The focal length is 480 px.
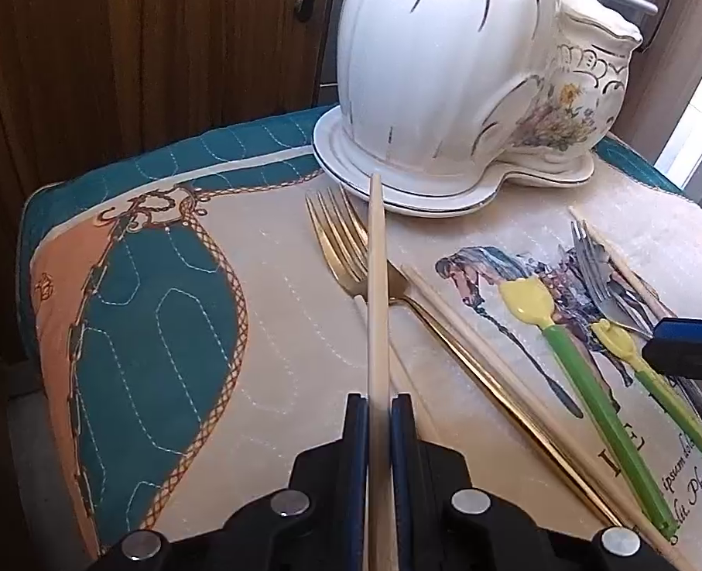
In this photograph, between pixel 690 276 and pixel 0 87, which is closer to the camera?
pixel 690 276

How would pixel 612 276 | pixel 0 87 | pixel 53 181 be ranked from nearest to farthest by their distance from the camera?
pixel 612 276, pixel 0 87, pixel 53 181

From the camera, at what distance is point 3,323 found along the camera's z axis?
1.614 ft

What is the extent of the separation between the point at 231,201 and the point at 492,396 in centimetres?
14.6

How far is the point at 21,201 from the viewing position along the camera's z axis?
40.6 centimetres

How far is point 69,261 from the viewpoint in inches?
7.26

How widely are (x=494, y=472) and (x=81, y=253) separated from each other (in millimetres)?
191

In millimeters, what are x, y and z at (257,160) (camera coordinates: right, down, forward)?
(-50, -66, 245)

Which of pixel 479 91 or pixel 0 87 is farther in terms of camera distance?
pixel 0 87

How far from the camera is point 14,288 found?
47.1cm

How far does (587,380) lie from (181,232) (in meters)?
0.190

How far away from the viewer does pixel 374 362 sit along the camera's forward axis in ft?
0.435

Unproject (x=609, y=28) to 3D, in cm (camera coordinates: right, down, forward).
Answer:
(12.3, -12.6, 18.2)

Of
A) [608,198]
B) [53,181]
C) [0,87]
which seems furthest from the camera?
[53,181]

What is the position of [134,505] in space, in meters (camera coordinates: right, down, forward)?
(-0.069, 0.068, 0.127)

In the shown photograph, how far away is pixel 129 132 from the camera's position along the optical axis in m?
0.426

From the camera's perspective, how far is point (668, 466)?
163mm

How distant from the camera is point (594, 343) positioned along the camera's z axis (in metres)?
0.203

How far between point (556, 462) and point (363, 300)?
3.99 inches

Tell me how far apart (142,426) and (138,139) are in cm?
38.2

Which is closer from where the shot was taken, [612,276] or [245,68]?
[612,276]

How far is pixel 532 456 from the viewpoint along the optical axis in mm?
162

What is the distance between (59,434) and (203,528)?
69 mm
